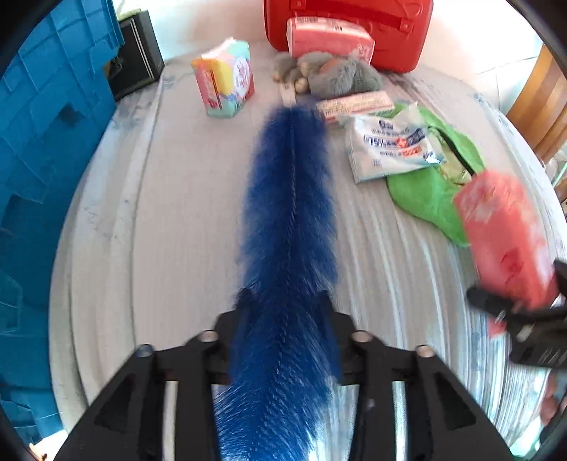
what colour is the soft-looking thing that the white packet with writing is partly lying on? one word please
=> green
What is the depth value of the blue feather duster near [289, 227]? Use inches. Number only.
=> 5.0
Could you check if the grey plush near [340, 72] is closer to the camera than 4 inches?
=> No
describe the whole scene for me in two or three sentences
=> a long fluffy blue thing like a duster lies on a pale wooden surface, with black gripper jaws around its lower part. small packages, a grey plush and a red case sit toward the back, and a big blue plastic piece runs along the left. on the right, another black gripper is near a blurry red item.
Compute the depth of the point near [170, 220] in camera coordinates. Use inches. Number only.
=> 6.8
